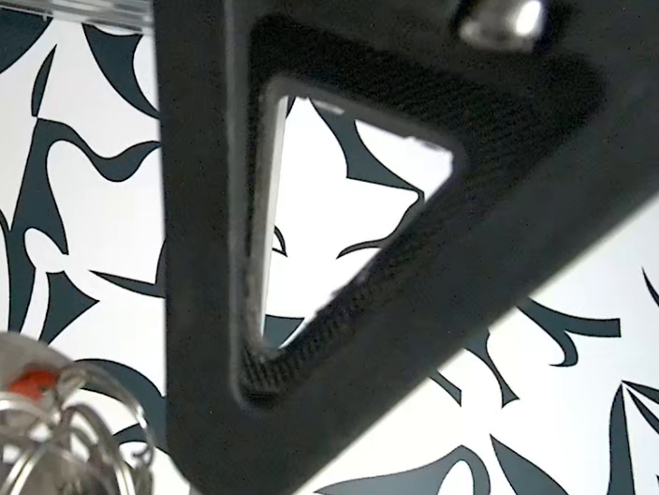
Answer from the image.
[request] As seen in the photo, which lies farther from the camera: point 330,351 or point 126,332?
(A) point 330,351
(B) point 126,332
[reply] B
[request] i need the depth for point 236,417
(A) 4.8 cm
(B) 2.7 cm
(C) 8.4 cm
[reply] C
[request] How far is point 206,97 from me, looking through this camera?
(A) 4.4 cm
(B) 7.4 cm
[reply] B
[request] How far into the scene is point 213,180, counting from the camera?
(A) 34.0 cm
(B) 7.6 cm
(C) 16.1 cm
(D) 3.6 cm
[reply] B
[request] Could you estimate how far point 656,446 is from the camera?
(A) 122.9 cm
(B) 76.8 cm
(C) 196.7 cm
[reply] B
